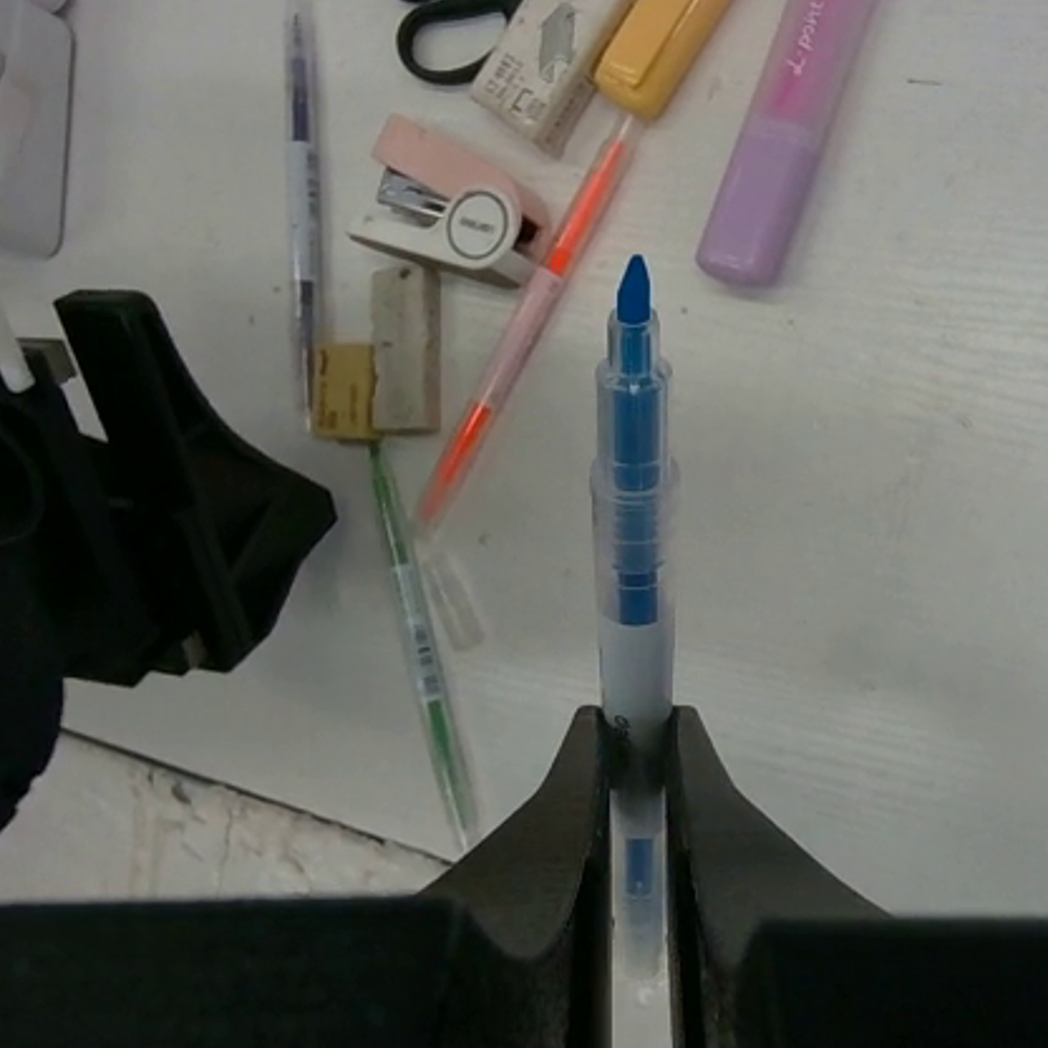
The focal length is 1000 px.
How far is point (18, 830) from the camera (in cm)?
40.8
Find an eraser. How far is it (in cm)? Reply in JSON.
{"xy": [535, 84], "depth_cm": 30.3}
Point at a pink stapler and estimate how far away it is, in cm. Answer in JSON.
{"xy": [462, 217], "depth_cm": 30.3}
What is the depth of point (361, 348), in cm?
33.4
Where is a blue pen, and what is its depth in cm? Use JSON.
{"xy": [636, 474], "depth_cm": 11.2}
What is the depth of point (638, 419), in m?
0.108
